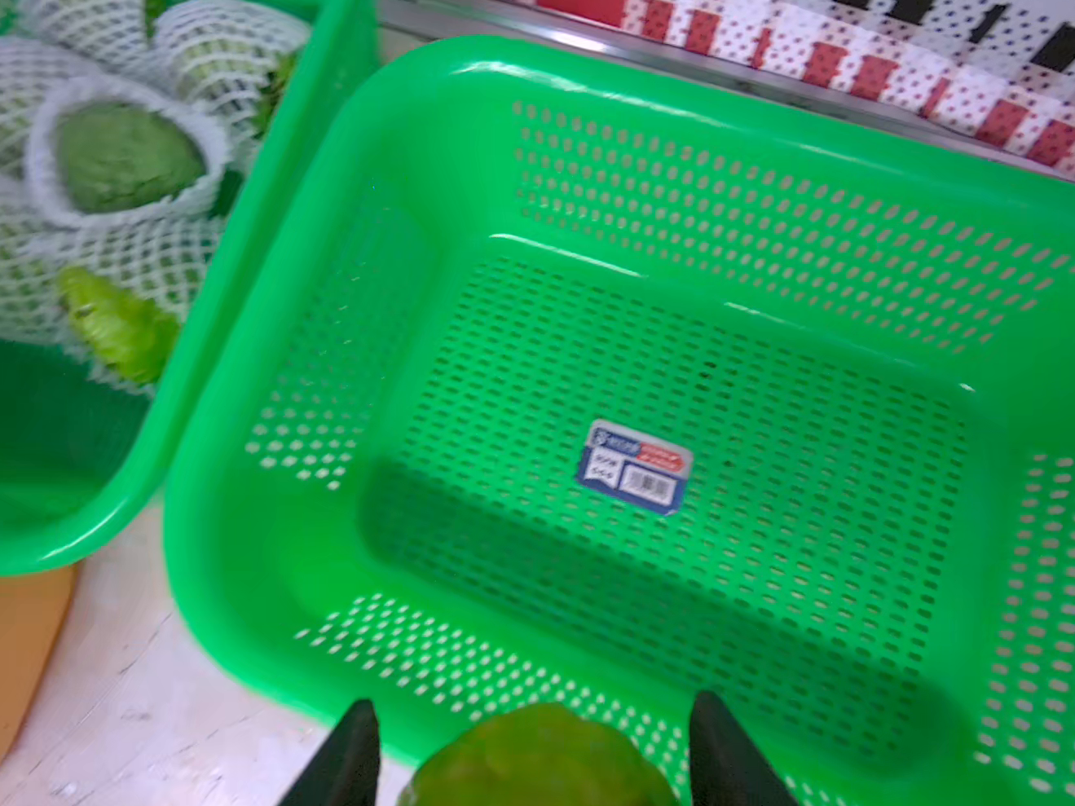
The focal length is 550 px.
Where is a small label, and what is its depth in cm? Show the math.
Position in the image: (634, 467)
Opposite edges: (583, 449), (686, 485)
Apparent span = sqrt((686 - 583)**2 + (485 - 449)**2) = 109 px
Physical span ~ 5.5 cm
Distance = focal length * physical span / apparent span = 550 * 5.5 / 109 = 27.8 cm
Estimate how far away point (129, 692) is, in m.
0.290
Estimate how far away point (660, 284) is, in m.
0.307
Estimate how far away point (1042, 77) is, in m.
0.308
